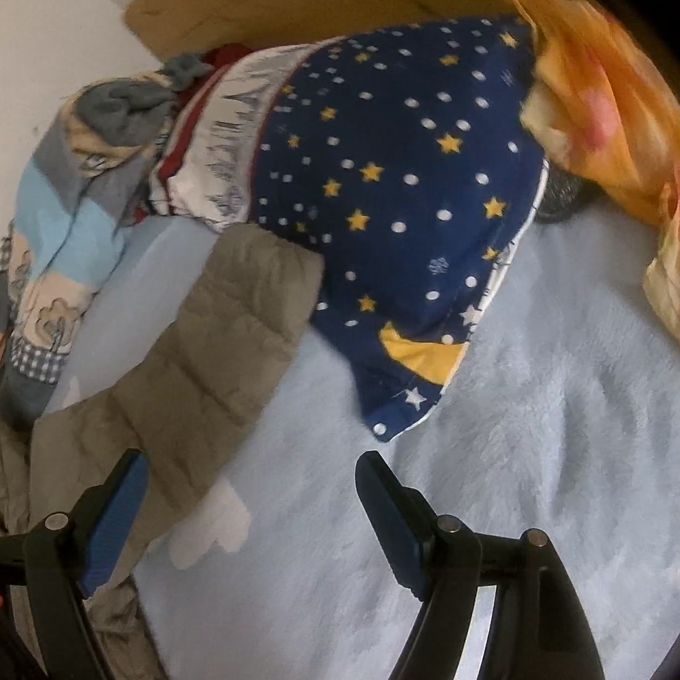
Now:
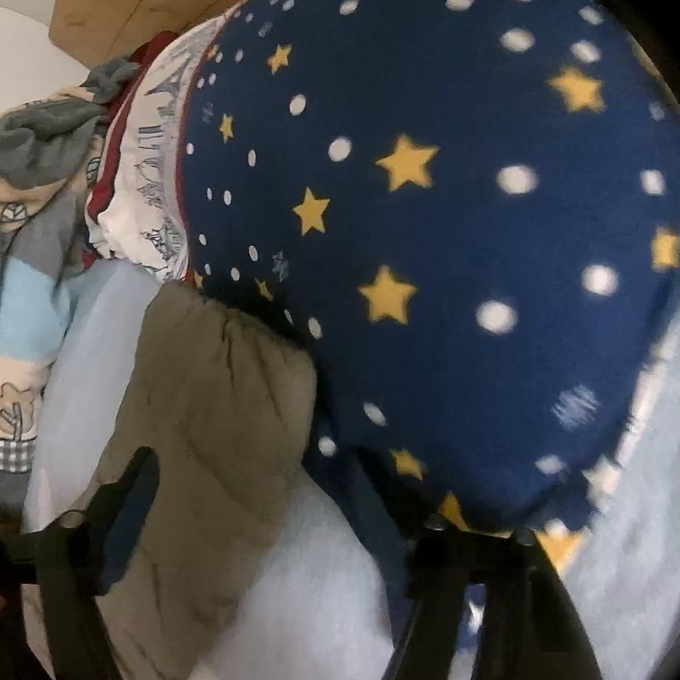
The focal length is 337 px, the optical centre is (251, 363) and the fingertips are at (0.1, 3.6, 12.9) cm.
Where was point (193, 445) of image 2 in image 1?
[249, 307]
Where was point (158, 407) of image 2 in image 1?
[223, 292]
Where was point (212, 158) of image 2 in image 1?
[279, 155]
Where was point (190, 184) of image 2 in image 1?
[259, 168]
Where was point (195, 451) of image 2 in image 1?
[250, 310]
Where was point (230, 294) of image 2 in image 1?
[277, 231]
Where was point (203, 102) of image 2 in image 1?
[278, 121]
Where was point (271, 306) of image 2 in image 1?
[303, 235]
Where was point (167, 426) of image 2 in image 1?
[229, 301]
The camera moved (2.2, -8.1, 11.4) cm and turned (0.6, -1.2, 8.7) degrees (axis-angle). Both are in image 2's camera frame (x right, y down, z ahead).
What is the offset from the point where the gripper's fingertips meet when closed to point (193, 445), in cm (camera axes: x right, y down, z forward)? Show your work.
Match in image 1: (249, 307)
Lens distortion: small
With the camera's turn undone = (249, 307) rotated by (-0.6, 1.2, -8.7) degrees = (248, 311)
Shift in y = 311 - 445 = -134 px
Pixels from centre = 311 - 363 = -52 px
Depth = (focal length * move down - pixels from centre * move ahead) / shift = (337 * (-8.1) - (-52) * 11.4) / (-134) = (-2729.7 - (-592.8)) / (-134) = -2136.9 / (-134) = 15.9 cm
Right of the camera = (x - centre x) * depth / focal length = (193 - 251) * 15.9 / 337 = -2.7 cm
Down from the camera = (y - centre y) * depth / focal length = (445 - 363) * 15.9 / 337 = 3.9 cm
From the fingertips = (right, down, depth) - fingertips = (-2.7, 3.9, 15.9) - (0.1, 3.6, 12.9) = (-2.8, 0.3, 3.0) cm
Would the fingertips close on that exact spot? no
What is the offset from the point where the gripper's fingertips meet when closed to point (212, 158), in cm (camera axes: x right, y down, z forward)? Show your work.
Match in image 1: (279, 155)
Lens distortion: too large to triangulate
Depth: about 14.7 cm
Right of the camera: about -2.0 cm
Down from the camera: about -10.4 cm
From the fingertips = (right, down, depth) - fingertips = (-2.0, -10.4, 14.7) - (0.1, 3.6, 12.9) = (-2.1, -14.0, 1.8) cm
Would the fingertips close on that exact spot? no
